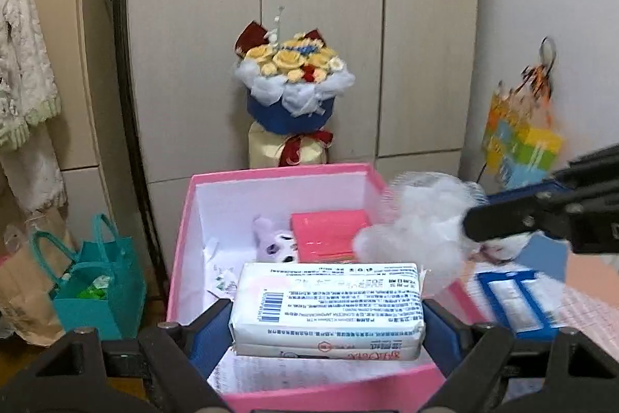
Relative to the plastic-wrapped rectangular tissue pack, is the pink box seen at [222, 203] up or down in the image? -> up
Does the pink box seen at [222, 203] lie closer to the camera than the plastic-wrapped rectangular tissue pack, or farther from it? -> farther
